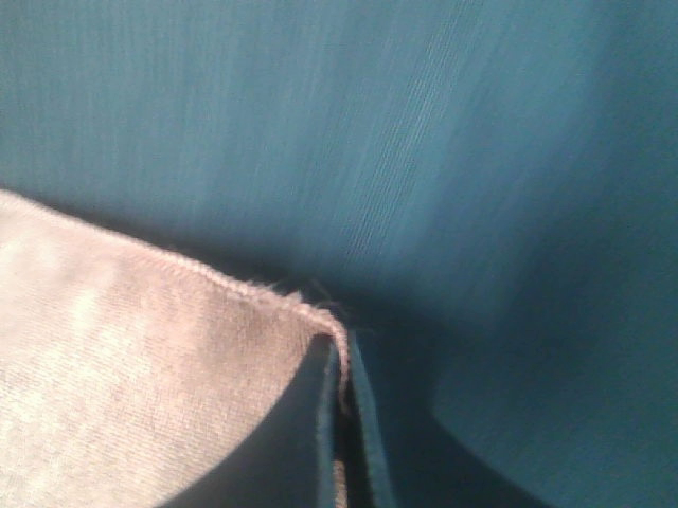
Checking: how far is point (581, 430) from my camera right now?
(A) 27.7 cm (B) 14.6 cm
B

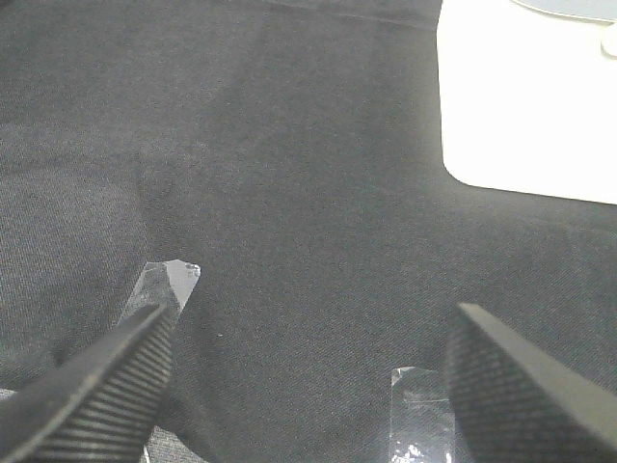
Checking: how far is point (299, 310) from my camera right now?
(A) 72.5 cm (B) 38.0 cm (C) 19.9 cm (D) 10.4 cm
B

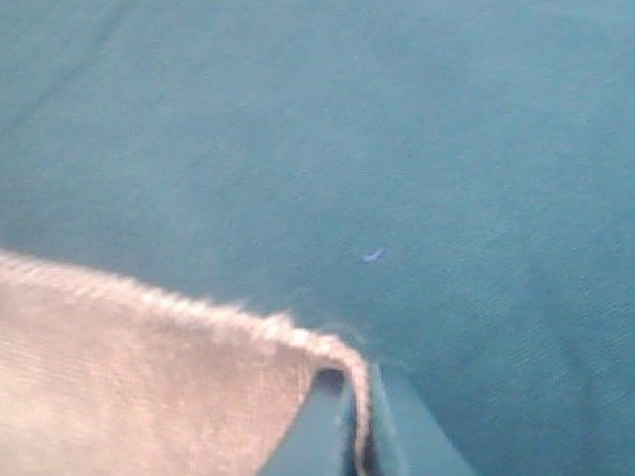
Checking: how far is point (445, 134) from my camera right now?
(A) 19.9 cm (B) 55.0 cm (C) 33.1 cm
C

